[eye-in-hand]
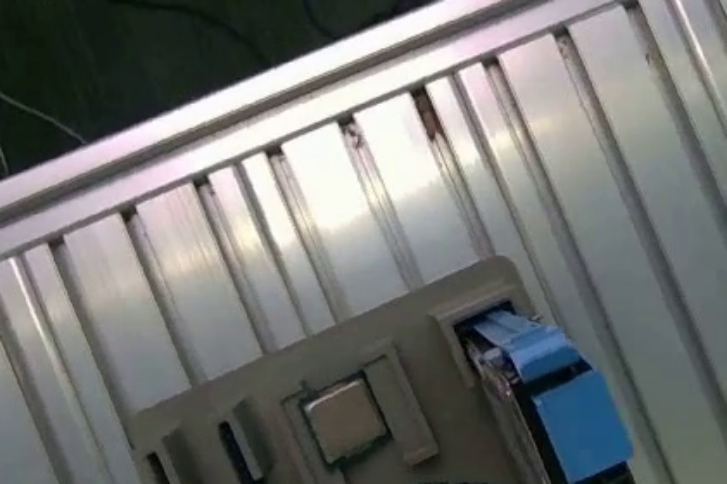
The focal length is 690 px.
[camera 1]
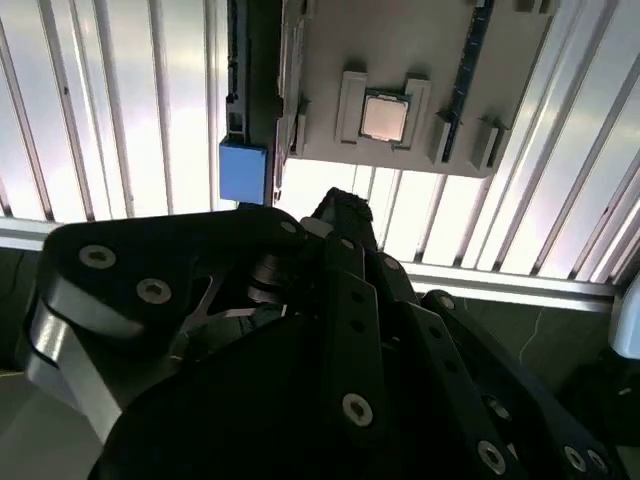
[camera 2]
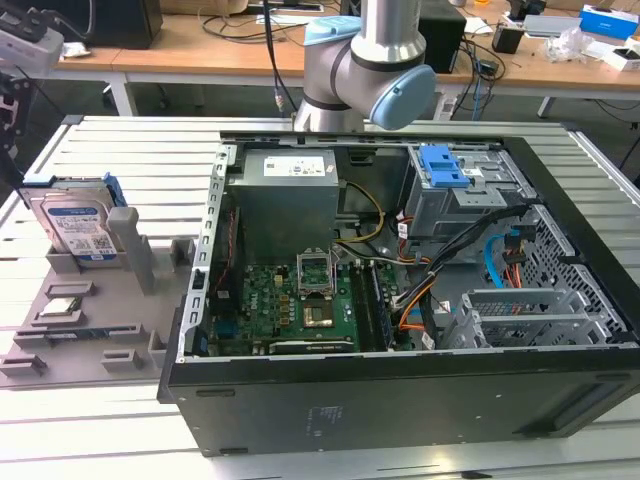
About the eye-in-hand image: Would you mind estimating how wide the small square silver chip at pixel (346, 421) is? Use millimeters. About 33 millimeters.
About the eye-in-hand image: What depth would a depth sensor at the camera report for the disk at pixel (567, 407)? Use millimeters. About 188 millimeters.
